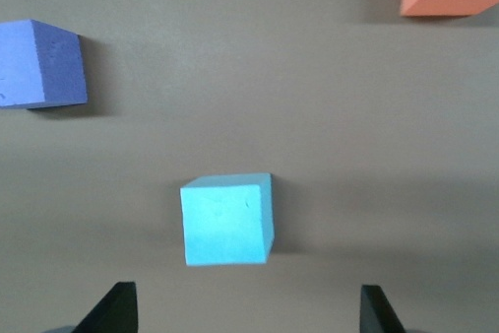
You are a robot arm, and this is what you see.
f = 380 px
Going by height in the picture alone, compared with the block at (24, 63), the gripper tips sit lower.
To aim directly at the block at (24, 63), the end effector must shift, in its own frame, up.
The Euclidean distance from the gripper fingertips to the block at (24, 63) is 24.9 centimetres.
